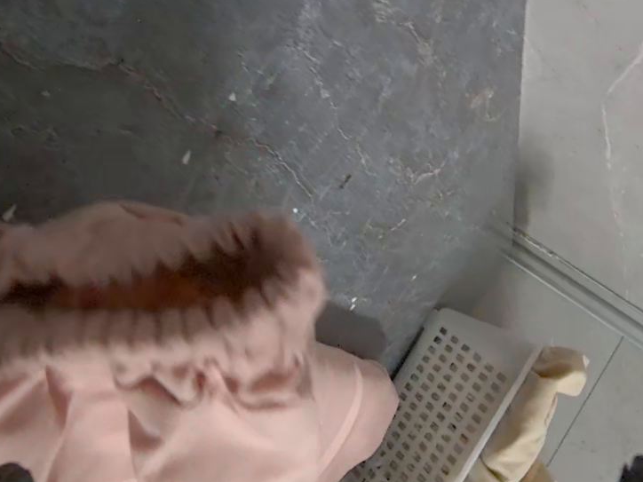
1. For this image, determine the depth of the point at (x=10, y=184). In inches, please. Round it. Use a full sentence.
Measured from the camera, the point at (x=10, y=184) is 6 in away.
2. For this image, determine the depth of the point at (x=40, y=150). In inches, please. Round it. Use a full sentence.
Measured from the camera, the point at (x=40, y=150) is 6 in away.
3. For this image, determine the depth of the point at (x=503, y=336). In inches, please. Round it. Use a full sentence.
Measured from the camera, the point at (x=503, y=336) is 23 in away.
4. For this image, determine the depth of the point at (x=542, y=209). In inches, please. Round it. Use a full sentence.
Measured from the camera, the point at (x=542, y=209) is 29 in away.
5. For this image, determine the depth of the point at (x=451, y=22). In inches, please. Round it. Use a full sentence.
Measured from the camera, the point at (x=451, y=22) is 12 in away.
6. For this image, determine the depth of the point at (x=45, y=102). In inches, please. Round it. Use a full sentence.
Measured from the camera, the point at (x=45, y=102) is 6 in away.
